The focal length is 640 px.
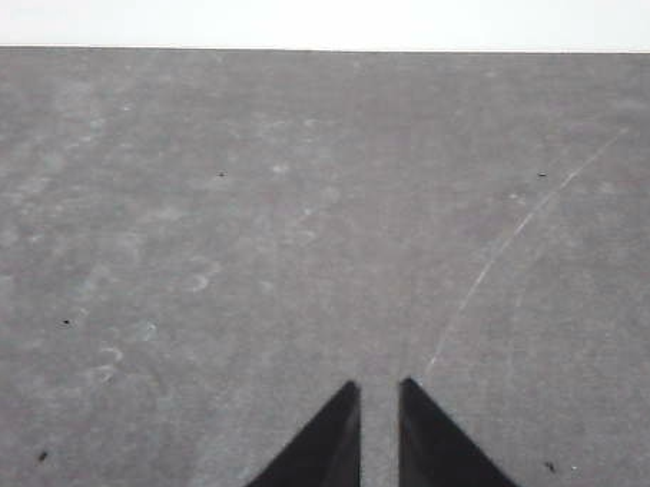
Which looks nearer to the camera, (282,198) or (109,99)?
(282,198)

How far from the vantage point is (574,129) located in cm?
51.3

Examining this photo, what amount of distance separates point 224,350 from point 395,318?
0.085 meters

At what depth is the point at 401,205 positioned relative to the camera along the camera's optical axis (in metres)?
0.417

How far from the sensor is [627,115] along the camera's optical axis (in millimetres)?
535

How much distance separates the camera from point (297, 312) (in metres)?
0.328

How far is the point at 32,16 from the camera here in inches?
26.51

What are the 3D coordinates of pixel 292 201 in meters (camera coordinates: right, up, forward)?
(-0.021, 0.028, 0.423)

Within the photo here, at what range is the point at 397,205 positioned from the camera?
41.7cm

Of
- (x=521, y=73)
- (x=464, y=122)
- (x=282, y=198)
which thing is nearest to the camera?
(x=282, y=198)

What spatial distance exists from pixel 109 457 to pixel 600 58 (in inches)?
24.34

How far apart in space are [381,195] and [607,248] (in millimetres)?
146

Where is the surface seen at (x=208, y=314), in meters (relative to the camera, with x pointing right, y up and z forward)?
(-0.058, -0.036, 0.329)

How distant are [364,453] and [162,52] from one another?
54.7 centimetres

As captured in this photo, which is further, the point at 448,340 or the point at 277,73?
the point at 277,73

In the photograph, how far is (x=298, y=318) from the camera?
324mm

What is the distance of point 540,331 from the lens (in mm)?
310

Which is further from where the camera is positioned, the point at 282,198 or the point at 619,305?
the point at 282,198

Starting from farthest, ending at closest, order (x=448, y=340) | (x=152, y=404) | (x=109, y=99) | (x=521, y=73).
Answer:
(x=521, y=73) > (x=109, y=99) > (x=448, y=340) > (x=152, y=404)

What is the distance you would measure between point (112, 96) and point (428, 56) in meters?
0.315

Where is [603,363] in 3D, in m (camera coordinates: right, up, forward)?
(0.129, -0.055, 0.290)

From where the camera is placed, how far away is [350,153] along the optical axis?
0.482m

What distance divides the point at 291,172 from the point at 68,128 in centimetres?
19.5
